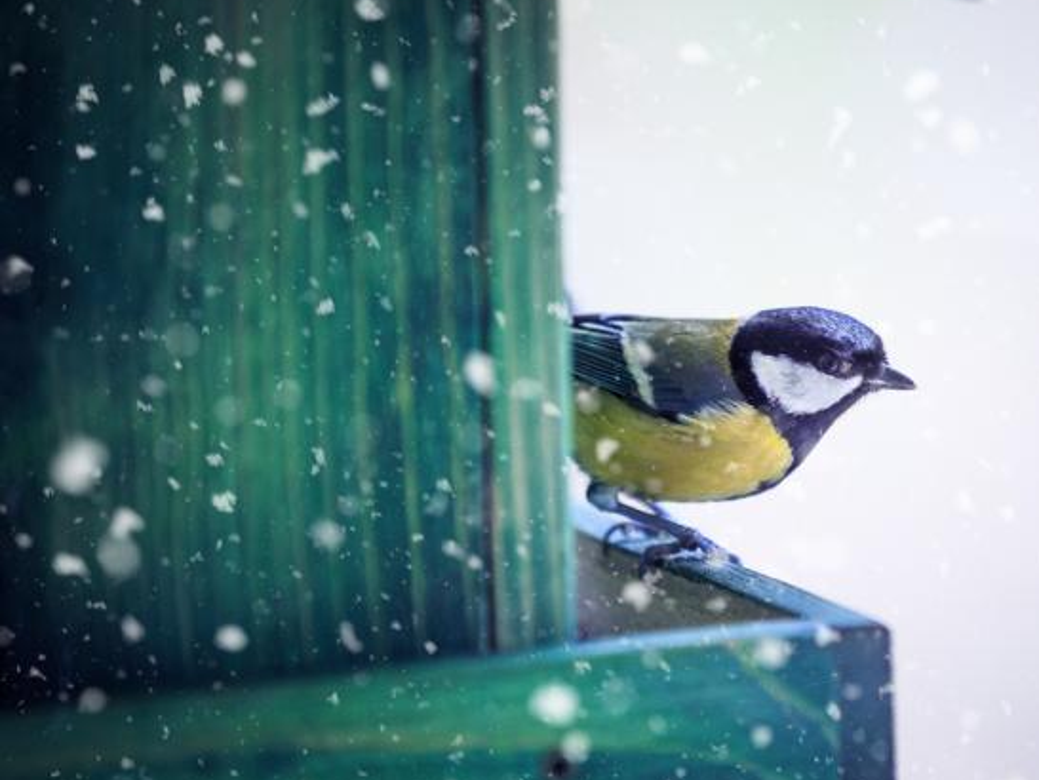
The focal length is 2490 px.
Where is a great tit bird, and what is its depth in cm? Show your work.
Location: (712, 404)
Edges: (575, 442), (883, 354)
Apparent span = sqrt((883 - 575)^2 + (442 - 354)^2) = 320 px
Real span ≈ 5.9 cm
Depth = focal length * real span / apparent span = 2490 * 5.9 / 320 = 45.9 cm
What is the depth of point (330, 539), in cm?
31.2
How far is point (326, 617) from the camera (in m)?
0.31
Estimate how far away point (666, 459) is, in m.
0.45
